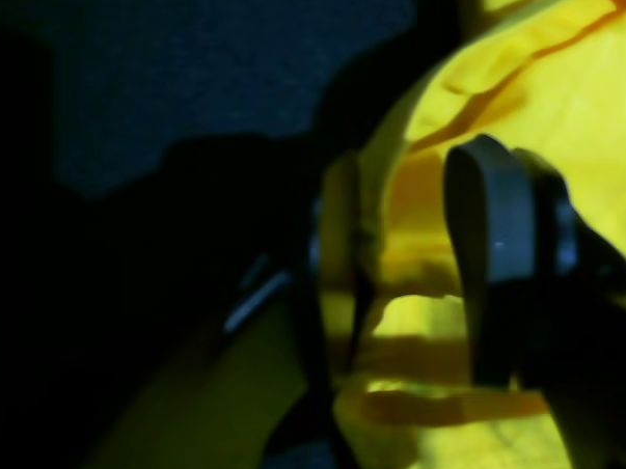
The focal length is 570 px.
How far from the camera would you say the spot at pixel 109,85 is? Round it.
15 cm, roughly.
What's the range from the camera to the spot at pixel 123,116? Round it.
Roughly 15 cm.
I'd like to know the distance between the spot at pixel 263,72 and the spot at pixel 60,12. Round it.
That's roughly 5 cm.
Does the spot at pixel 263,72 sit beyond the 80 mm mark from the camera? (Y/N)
Y.
